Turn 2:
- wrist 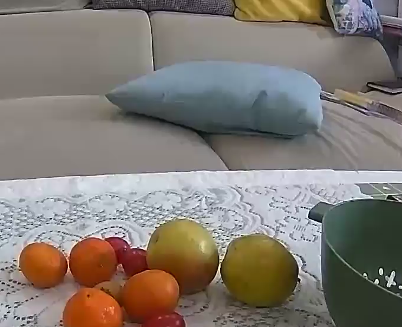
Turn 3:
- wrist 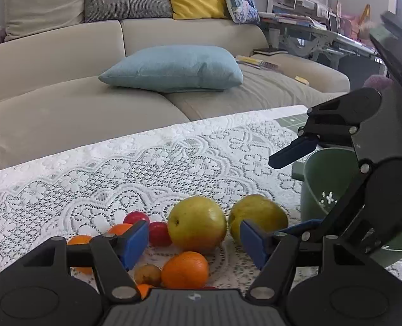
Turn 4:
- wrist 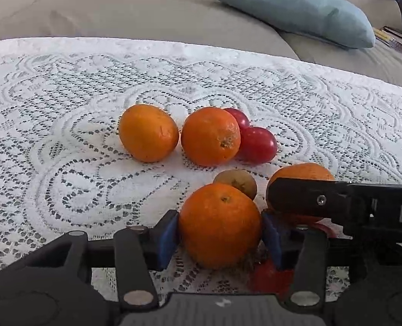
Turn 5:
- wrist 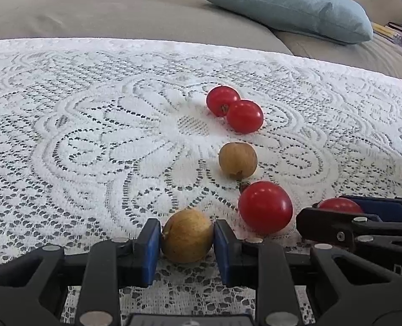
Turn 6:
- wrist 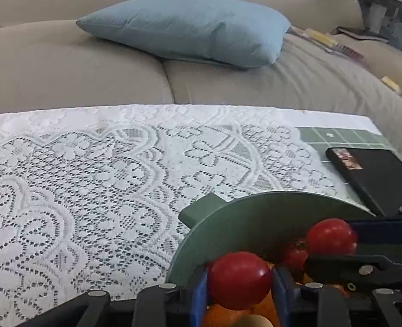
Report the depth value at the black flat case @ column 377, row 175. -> Approximately 0.406 metres
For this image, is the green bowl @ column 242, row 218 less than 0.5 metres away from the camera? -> Yep
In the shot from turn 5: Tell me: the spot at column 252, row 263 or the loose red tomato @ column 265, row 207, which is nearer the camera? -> The spot at column 252, row 263
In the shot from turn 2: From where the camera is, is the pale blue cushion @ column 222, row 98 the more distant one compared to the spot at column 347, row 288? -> Yep
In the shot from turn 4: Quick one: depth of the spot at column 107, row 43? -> Approximately 0.386 metres
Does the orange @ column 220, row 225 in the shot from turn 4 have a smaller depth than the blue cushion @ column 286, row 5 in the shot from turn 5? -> Yep
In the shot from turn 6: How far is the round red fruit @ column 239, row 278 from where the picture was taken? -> Approximately 0.135 metres
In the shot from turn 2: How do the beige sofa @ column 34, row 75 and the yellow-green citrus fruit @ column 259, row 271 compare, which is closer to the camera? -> The yellow-green citrus fruit
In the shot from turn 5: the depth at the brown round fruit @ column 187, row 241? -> Approximately 0.140 metres
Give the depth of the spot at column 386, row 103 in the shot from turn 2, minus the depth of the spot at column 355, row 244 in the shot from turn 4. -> 1.198 metres
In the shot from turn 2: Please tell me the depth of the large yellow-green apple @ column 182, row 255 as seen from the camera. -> Approximately 0.364 metres
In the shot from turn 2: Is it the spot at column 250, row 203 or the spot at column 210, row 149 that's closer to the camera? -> The spot at column 250, row 203
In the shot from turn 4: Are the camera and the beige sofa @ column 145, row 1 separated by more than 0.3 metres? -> Yep
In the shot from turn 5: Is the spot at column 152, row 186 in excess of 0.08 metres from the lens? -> Yep
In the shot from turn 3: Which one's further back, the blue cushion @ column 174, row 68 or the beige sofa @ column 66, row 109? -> The blue cushion
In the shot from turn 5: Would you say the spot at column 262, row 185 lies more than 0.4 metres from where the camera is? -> Nope
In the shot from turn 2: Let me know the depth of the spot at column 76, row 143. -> Approximately 0.782 metres
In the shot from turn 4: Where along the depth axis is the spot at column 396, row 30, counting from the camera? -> Approximately 1.099 metres
